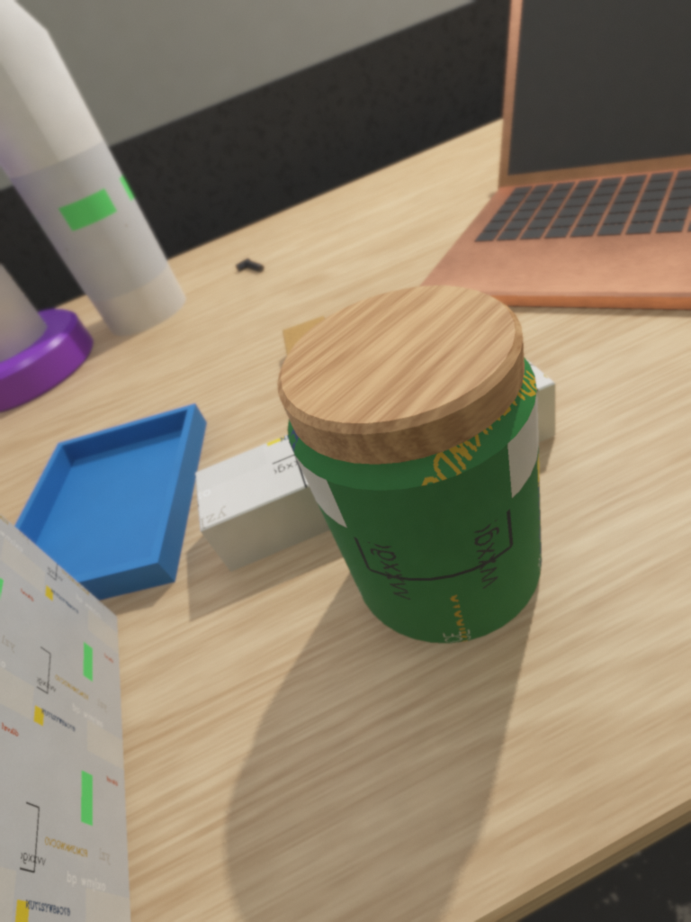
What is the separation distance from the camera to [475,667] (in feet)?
0.64

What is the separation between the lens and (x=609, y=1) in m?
0.42

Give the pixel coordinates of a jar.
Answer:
(423, 456)

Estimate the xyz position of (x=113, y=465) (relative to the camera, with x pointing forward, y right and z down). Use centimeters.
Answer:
(35.6, -16.2, 0.3)

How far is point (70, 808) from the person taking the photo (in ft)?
0.54

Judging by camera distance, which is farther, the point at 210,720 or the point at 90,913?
the point at 210,720

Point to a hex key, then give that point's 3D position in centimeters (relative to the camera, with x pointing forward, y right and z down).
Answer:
(249,266), at (55.8, -10.5, -21.3)

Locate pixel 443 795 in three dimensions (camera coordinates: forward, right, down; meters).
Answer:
(0.168, 0.032, 0.110)

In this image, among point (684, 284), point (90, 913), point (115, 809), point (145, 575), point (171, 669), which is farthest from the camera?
point (684, 284)

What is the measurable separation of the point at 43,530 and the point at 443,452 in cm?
29.2

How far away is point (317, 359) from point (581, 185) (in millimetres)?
420

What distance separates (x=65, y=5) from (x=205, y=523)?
3652 millimetres

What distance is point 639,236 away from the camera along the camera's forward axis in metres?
0.36

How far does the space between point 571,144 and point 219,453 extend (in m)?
0.42

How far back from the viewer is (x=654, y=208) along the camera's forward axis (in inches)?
15.15

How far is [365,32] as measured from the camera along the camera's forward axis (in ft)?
7.68

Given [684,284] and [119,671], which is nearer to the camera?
[119,671]

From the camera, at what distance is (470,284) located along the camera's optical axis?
0.38m

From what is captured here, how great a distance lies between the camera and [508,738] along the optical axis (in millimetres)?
175
